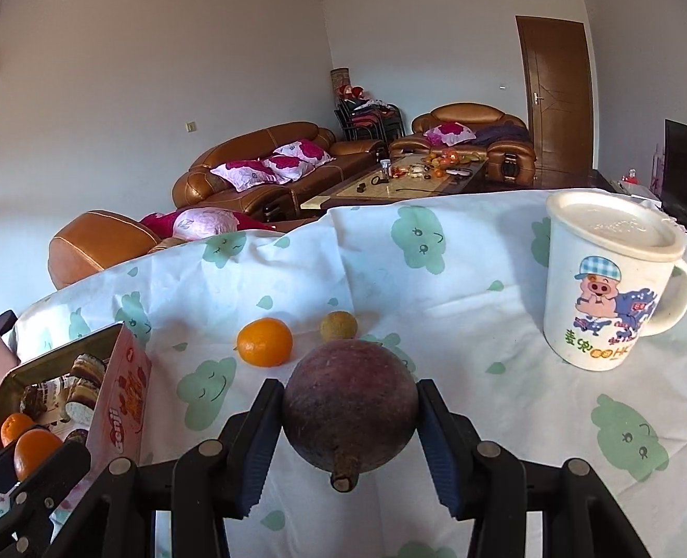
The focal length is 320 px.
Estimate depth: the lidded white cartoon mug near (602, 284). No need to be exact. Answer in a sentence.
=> Along the camera's viewing axis, the lidded white cartoon mug near (602, 284) is 13 cm out.
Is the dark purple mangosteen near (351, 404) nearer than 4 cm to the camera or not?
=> nope
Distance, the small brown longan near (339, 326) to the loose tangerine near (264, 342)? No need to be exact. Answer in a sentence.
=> Measured point to point, the small brown longan near (339, 326) and the loose tangerine near (264, 342) are 5 cm apart.
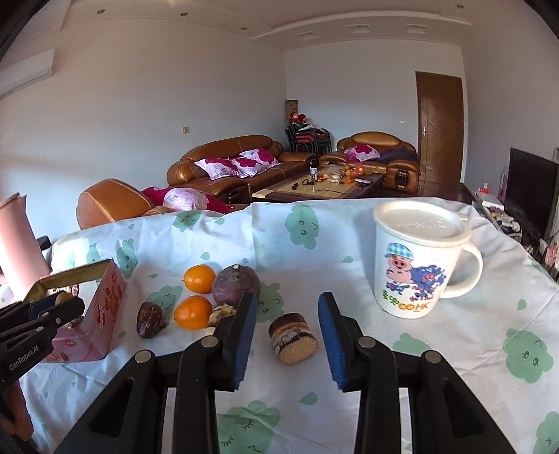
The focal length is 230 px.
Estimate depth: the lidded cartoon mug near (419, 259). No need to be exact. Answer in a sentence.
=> Along the camera's viewing axis, the lidded cartoon mug near (419, 259) is 15 cm out.
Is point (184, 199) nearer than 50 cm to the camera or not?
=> nope
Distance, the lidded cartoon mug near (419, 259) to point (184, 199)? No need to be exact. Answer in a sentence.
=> Measured point to point, the lidded cartoon mug near (419, 259) and point (184, 199) are 139 cm apart.
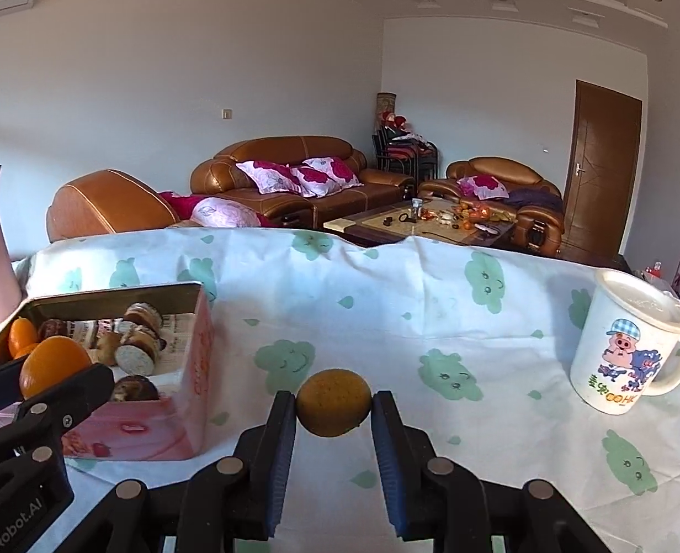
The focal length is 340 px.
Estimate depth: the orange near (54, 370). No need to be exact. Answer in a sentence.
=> Along the camera's viewing axis, the orange near (54, 370) is 10 cm out.
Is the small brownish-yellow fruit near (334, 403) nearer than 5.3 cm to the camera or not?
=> nope
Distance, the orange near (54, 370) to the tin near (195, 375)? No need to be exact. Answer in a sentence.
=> Measured point to point, the orange near (54, 370) and the tin near (195, 375) are 10 cm apart.
